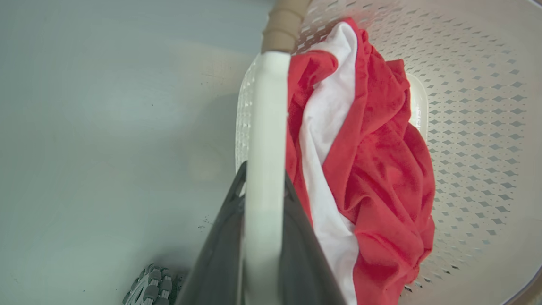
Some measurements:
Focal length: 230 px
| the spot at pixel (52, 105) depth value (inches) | 12.8 |
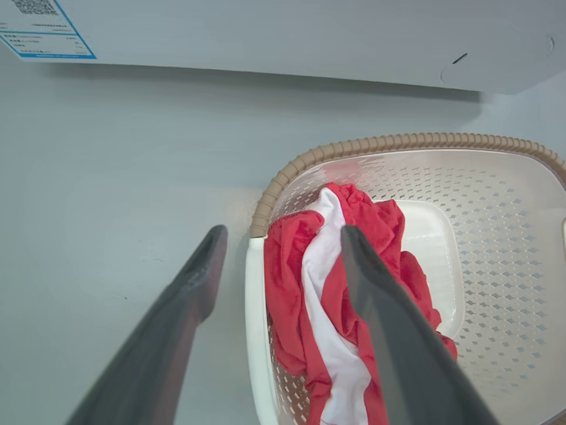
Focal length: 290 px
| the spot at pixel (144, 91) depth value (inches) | 12.2 |
